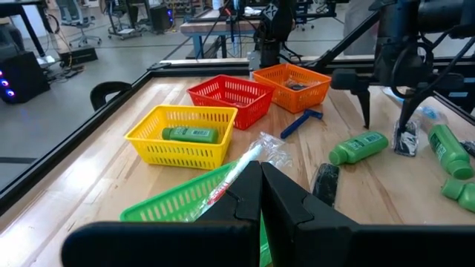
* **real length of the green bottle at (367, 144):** 9.8 centimetres
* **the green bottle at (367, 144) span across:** 3.6 centimetres
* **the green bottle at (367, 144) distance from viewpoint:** 36.6 centimetres
